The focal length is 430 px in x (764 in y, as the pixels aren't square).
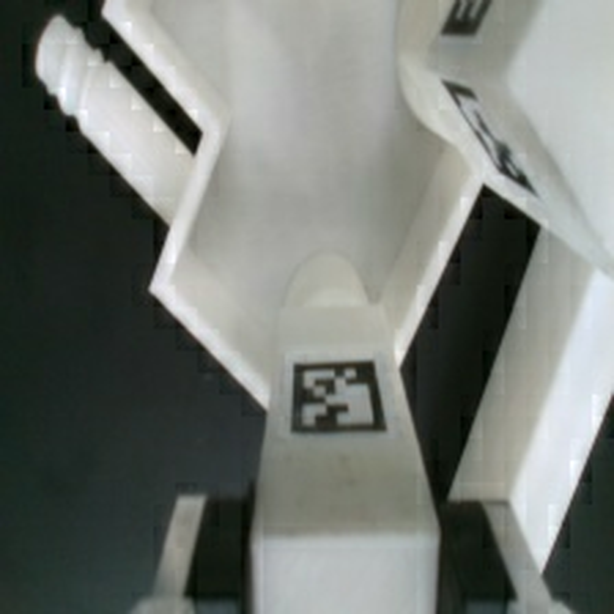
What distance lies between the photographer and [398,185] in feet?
0.509

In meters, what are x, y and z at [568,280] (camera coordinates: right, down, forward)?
(0.084, -0.004, 0.141)

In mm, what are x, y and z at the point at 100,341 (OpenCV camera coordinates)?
(-77, 8, 159)

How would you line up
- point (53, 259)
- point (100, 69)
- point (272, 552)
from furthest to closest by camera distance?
point (53, 259), point (100, 69), point (272, 552)

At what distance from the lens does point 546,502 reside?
14.5 centimetres

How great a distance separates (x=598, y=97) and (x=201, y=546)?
73mm

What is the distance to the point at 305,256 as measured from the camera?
0.519ft

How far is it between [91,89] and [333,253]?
8.2cm

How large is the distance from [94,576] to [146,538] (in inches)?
0.92

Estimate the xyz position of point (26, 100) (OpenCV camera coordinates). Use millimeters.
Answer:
(-94, -38, 143)

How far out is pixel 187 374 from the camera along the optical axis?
0.164m

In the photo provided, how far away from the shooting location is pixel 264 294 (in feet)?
0.524

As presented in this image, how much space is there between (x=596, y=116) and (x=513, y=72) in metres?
0.013

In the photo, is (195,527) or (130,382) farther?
(130,382)

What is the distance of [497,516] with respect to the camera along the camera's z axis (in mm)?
76

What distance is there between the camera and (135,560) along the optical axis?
0.576 ft

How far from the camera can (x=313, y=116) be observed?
150mm

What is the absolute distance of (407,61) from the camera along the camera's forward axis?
128 mm

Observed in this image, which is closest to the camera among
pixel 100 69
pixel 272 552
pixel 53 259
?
pixel 272 552

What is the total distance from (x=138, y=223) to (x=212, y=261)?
1.04 inches

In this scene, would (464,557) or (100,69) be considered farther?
(100,69)

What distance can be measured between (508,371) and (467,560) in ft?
0.325
